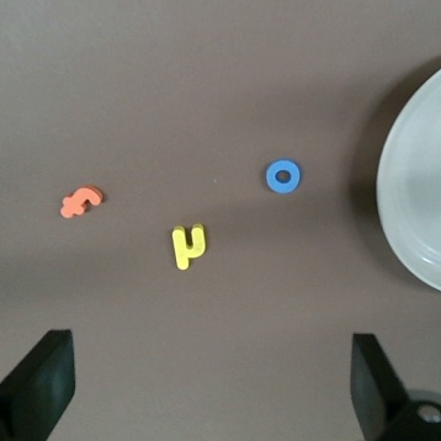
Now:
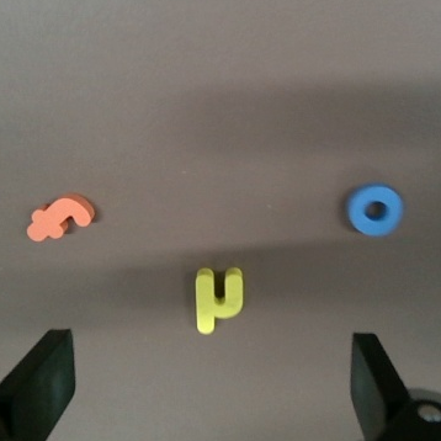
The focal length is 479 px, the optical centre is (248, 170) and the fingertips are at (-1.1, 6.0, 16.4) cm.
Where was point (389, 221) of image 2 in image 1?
[293, 183]
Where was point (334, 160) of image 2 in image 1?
[254, 143]
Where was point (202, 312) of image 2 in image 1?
[179, 255]
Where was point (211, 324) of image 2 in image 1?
[186, 263]
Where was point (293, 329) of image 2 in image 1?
[242, 262]
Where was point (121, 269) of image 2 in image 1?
[123, 231]
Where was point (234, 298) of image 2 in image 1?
[199, 244]
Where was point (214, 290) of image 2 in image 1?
[186, 239]
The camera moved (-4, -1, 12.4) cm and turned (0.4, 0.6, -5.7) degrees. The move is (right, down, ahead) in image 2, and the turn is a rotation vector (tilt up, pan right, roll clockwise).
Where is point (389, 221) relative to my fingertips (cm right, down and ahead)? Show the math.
Same point in image 1: (293, 183)
Lens distortion: small
With the camera's turn undone = (293, 183) rotated by (-0.4, -0.6, 5.7) degrees = (286, 190)
Disparity in x = 286 - 389 = -103 px
Pixels from centre = 286 - 248 = 38 px
Depth = (focal length * move right - pixels from centre * move ahead) / disparity = (479 * (-4) - 38 * 12.4) / (-103) = (-1916 - 471.2) / (-103) = -2387.2 / (-103) = 23.2 cm
Right of the camera = (x - centre x) * depth / focal length = (389 - 248) * 23.2 / 479 = 6.8 cm
Down from the camera = (y - centre y) * depth / focal length = (221 - 170) * 23.2 / 479 = 2.5 cm
Offset = (right, down, depth) - fingertips = (6.8, 2.5, 23.2) - (-1.1, 6.0, 16.4) = (7.9, -3.5, 6.8) cm
Is that point where the fingertips would close? no
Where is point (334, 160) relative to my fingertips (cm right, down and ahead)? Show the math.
Same point in image 1: (254, 143)
Lens distortion: small
With the camera's turn undone = (254, 143) rotated by (-0.4, -0.6, 5.7) degrees = (251, 147)
Disparity in x = 251 - 334 = -83 px
Pixels from centre = 251 - 248 = 3 px
Depth = (focal length * move right - pixels from centre * move ahead) / disparity = (479 * (-4) - 3 * 12.4) / (-83) = (-1916 - 37.2) / (-83) = -1953.2 / (-83) = 23.5 cm
Right of the camera = (x - centre x) * depth / focal length = (334 - 248) * 23.5 / 479 = 4.2 cm
Down from the camera = (y - centre y) * depth / focal length = (160 - 170) * 23.5 / 479 = -0.5 cm
Offset = (right, down, depth) - fingertips = (4.2, -0.5, 23.5) - (-1.1, 6.0, 16.4) = (5.3, -6.5, 7.1) cm
Is that point where the fingertips would close? no
